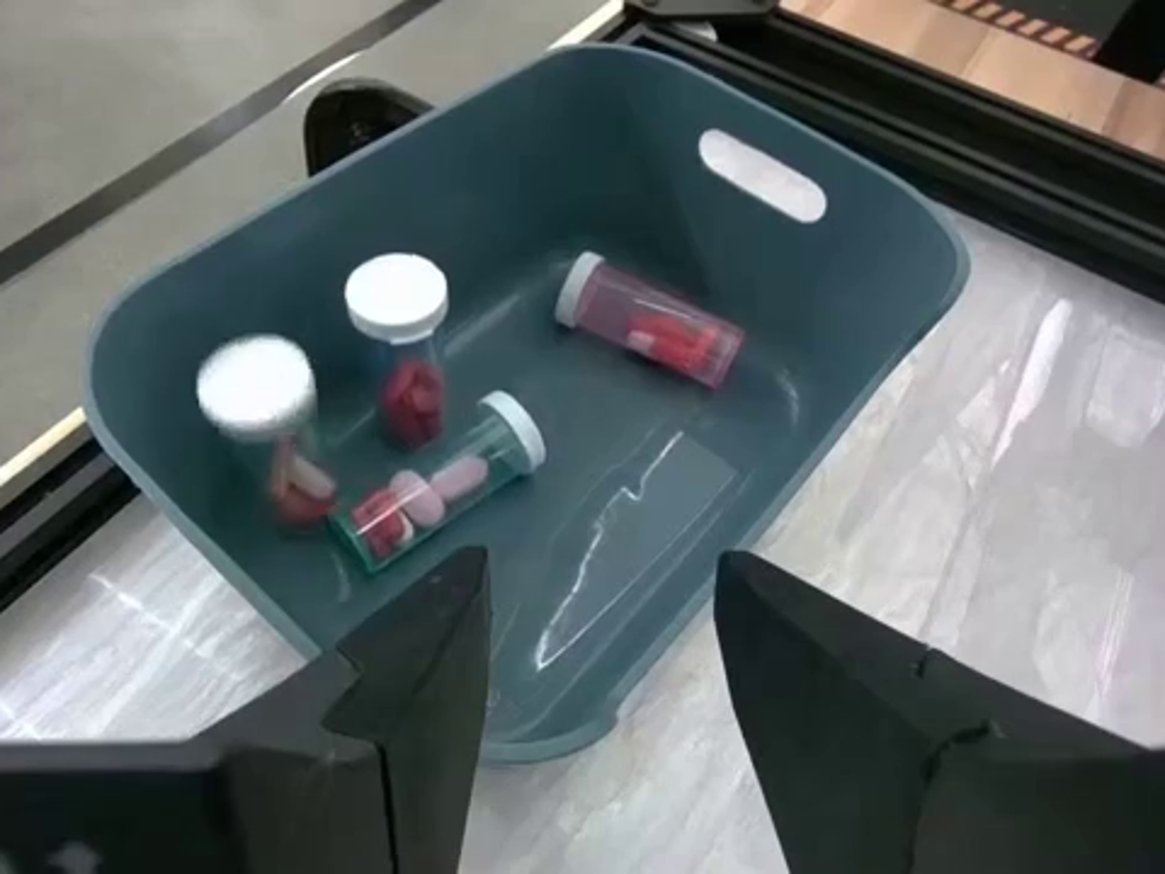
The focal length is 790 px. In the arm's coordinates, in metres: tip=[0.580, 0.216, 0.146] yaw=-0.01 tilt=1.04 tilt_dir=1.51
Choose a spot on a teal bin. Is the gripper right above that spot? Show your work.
Teal bin: pixel (821, 268)
Spot straight below the gripper: (534, 807)
Offset right in the picture ≈ 0.086 m
Offset up in the picture ≈ 0.147 m
Picture right, in the arm's axes = (cos(yaw), sin(yaw)) = (cos(-0.01), sin(-0.01)) = (1.000, -0.010)
Picture up, in the arm's axes = (-sin(yaw), cos(yaw)) = (0.010, 1.000)
Move = offset right · picture right + offset up · picture up = 0.086 · (1.000, -0.010) + 0.147 · (0.010, 1.000) = (0.087, 0.146) m
Target = tip + move = (0.580, 0.216) + (0.087, 0.146) = (0.667, 0.362) m
Distance to move = √(0.087² + 0.146²) = 0.170 m
Lined up (within 0.02 m)? 0.170 ≥ 0.02, so no
